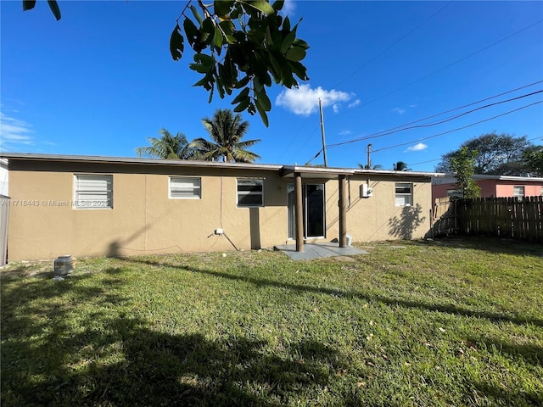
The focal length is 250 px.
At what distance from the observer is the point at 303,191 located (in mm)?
9266

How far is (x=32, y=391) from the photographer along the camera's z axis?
207 cm

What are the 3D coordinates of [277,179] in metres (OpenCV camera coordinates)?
(0.22, -0.85, 8.85)

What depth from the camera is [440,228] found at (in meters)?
11.1

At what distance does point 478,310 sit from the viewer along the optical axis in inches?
140

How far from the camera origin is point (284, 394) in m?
2.06

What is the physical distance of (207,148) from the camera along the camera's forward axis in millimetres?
21500

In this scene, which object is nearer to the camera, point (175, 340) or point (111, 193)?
point (175, 340)

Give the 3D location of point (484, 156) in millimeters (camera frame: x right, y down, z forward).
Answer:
(32044, -7099, 37844)

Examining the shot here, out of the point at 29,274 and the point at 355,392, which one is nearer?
the point at 355,392

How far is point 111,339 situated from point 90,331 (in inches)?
15.2

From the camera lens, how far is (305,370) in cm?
236

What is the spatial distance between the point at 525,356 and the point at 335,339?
1.86 meters

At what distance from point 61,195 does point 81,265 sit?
223 cm

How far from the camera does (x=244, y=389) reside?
2.11 m

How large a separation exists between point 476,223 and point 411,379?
11.3 metres

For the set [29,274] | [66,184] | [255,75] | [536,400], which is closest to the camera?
[255,75]

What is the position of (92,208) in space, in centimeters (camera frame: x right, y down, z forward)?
(-517, 13, 723)

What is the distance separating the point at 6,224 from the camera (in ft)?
20.6

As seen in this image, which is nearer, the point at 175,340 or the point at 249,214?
the point at 175,340

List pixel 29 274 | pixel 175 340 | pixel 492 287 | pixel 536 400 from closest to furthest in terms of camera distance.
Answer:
pixel 536 400 < pixel 175 340 < pixel 492 287 < pixel 29 274

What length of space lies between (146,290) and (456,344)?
14.9ft

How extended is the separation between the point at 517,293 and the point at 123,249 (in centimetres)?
909
